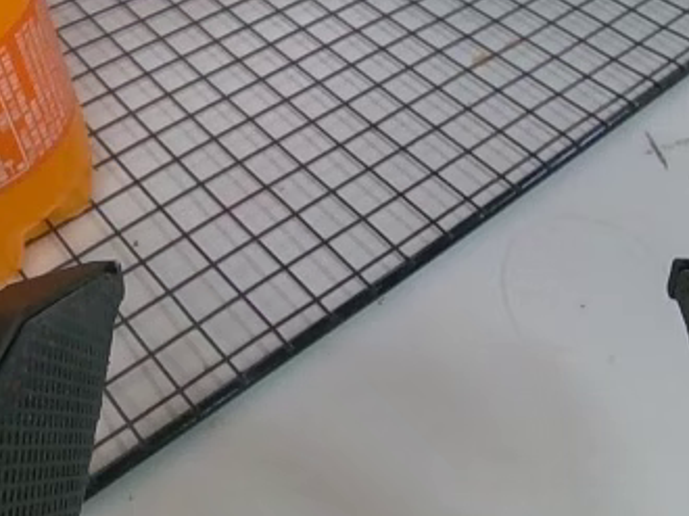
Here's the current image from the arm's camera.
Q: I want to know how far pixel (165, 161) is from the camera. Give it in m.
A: Roughly 0.230 metres from the viewpoint.
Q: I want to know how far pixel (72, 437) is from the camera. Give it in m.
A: Roughly 0.087 metres from the viewpoint.
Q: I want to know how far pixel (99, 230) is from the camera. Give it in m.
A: Roughly 0.215 metres from the viewpoint.
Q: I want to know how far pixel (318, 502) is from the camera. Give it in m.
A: Roughly 0.170 metres from the viewpoint.
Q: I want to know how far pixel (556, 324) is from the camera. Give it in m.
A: Roughly 0.195 metres from the viewpoint.
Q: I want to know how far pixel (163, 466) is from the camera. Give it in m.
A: Roughly 0.174 metres from the viewpoint.
